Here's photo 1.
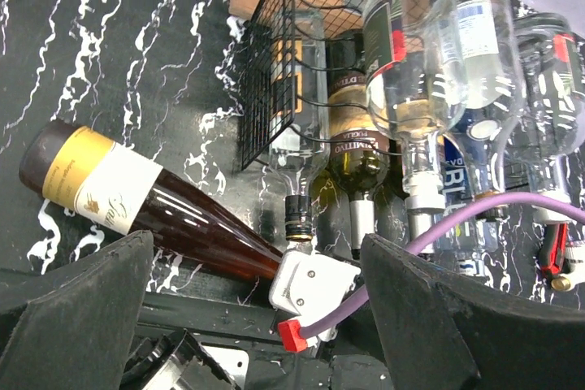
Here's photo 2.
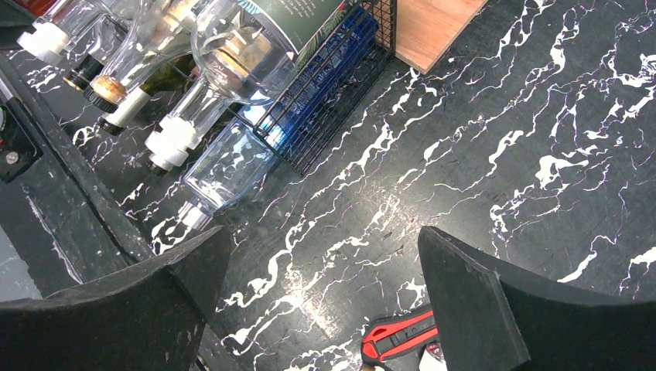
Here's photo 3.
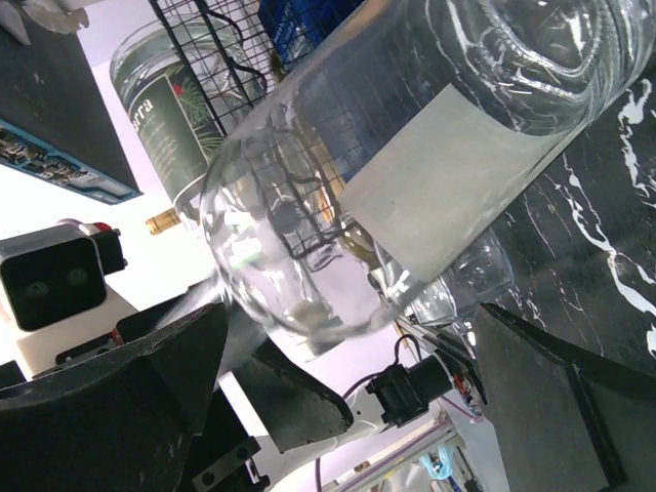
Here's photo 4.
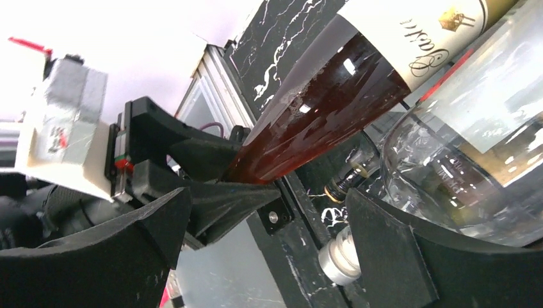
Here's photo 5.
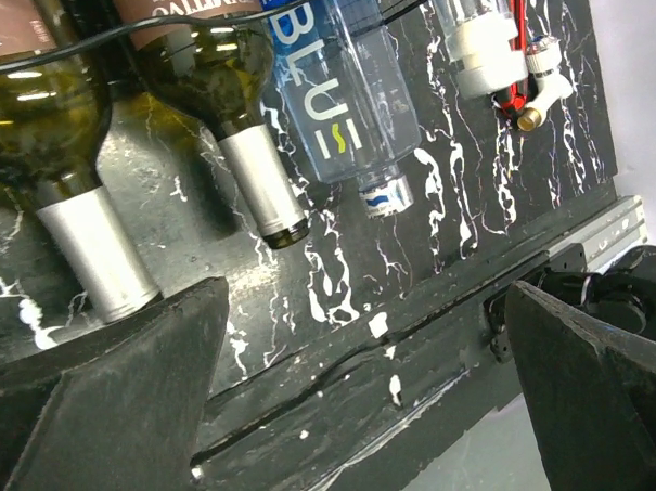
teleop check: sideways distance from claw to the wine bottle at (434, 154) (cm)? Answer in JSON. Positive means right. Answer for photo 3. {"right_cm": 2.1}
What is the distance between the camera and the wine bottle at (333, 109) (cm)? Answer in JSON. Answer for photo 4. {"value_cm": 17.2}
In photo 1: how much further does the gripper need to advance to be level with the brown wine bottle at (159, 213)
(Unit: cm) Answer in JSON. {"value_cm": 10.1}
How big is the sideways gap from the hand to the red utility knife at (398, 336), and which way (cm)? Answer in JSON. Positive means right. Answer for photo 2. {"right_cm": 7.6}
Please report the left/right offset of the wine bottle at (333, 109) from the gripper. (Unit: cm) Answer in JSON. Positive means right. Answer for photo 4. {"right_cm": 4.1}
